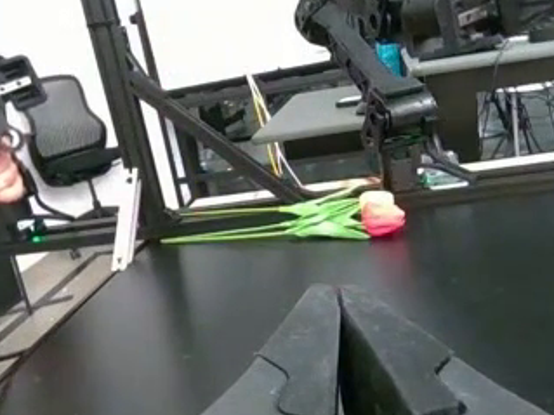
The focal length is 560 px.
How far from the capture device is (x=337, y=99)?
1430mm

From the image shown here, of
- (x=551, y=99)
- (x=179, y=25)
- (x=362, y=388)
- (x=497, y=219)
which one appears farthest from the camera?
(x=179, y=25)

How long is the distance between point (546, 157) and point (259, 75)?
110.12 inches

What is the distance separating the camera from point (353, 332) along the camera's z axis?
0.282 feet

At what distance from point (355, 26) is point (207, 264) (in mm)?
385

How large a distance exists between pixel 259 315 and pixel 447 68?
716 mm

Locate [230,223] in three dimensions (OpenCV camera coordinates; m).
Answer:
(-0.066, 0.023, 0.816)

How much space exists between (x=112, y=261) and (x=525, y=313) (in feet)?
1.70

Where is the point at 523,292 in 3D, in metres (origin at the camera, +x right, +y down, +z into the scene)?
(0.216, 0.075, 0.488)

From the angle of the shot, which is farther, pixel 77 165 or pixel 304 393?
pixel 77 165

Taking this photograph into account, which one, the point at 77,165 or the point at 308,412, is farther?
the point at 77,165

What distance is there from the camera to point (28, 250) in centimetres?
87.2

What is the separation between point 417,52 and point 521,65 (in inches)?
20.32

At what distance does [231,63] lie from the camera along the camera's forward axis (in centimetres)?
346.7

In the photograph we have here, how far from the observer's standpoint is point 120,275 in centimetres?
72.4

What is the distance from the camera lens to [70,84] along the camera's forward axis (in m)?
3.48

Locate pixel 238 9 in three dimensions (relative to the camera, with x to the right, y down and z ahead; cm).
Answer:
(-22.2, -116.7, 336.0)

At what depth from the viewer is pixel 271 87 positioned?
349.1 cm

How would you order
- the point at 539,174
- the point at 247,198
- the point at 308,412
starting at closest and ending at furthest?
the point at 308,412 < the point at 539,174 < the point at 247,198

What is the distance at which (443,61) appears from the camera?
3.512 ft

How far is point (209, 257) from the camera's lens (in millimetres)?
719

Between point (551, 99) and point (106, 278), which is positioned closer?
point (106, 278)

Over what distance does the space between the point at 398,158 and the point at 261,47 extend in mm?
2835
